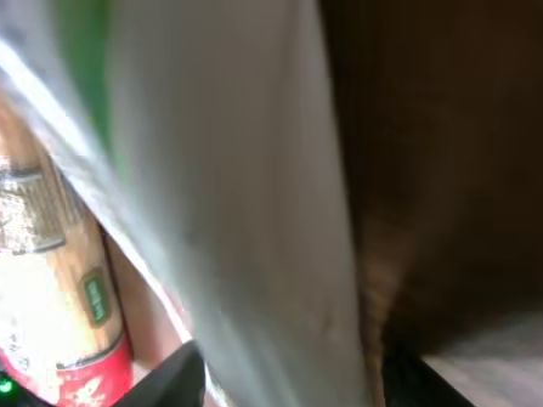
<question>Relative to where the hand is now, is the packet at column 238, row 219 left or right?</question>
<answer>left</answer>
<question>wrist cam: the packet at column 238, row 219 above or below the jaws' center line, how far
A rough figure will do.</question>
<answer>up by 0.04 m</answer>
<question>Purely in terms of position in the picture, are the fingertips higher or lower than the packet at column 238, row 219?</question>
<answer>lower</answer>
